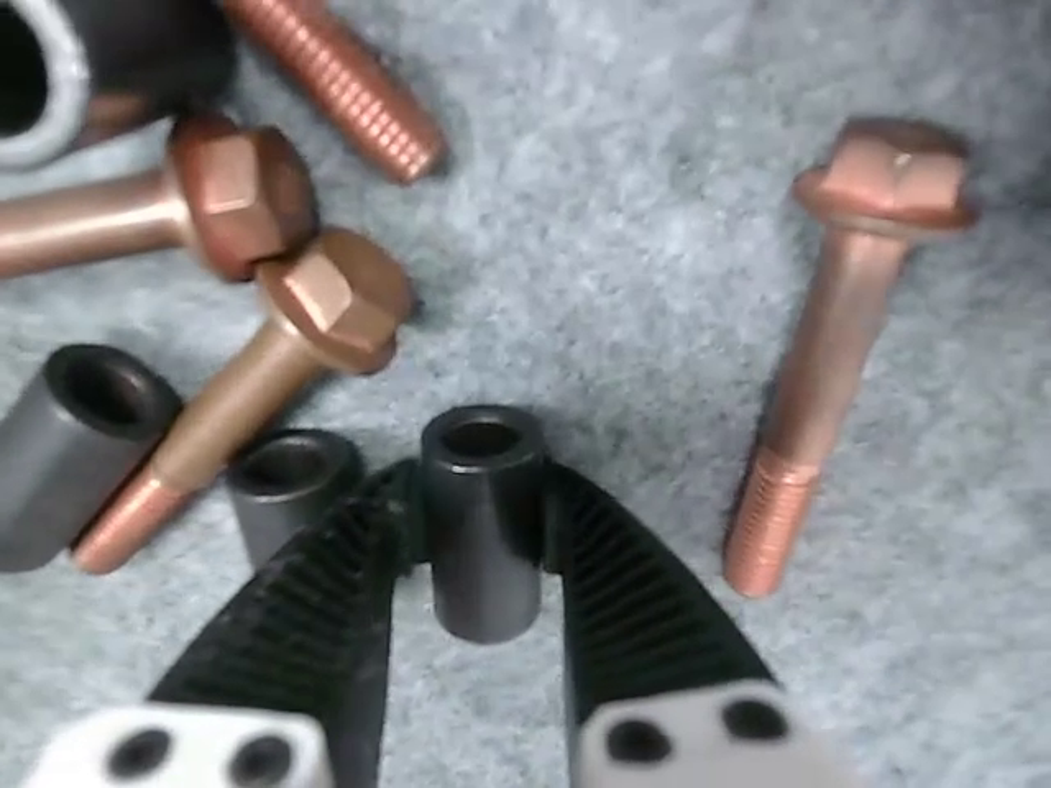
Measure the width of the black sleeve from the image.
=> 1.8 cm.
Kindly provide the distance between the loose bolt seen at (x=846, y=329) and the black sleeve seen at (x=485, y=550).
=> 5.7 cm.
Please tell me how long the black sleeve is.
=> 3.7 cm.
What's the camera depth reading for the black sleeve?
=> 10.6 cm.
Looking at this photo, what's the depth of the loose bolt?
=> 9.6 cm.
